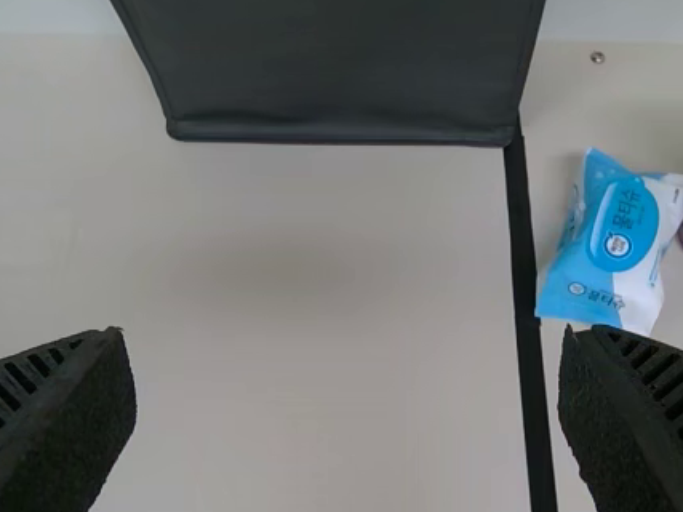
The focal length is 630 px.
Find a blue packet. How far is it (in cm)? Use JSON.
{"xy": [624, 216], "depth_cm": 44.4}
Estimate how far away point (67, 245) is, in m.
0.492
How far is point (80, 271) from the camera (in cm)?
48.3
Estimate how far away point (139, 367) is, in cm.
45.0
